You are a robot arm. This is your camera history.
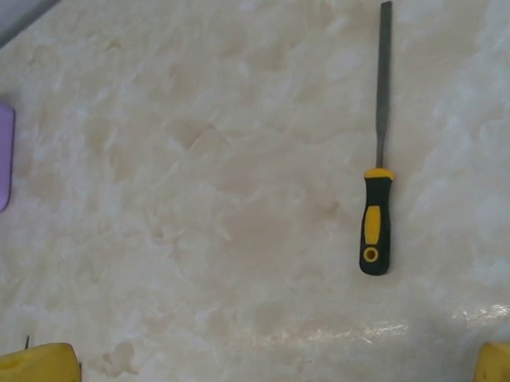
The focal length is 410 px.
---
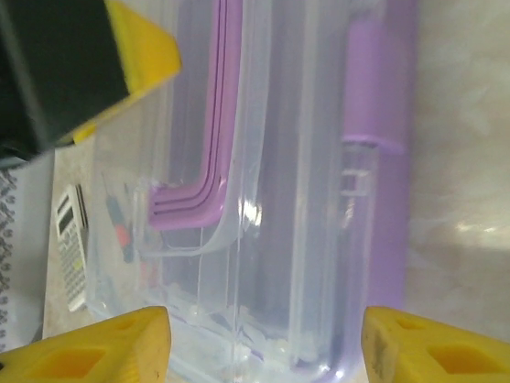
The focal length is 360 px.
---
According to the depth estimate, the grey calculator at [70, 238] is 51.7 cm from the camera.
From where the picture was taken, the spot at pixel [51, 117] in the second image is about 12.1 cm away.
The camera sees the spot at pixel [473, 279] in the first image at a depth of 20.2 cm.
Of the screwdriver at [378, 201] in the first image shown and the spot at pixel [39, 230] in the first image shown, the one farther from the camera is the spot at pixel [39, 230] in the first image shown.
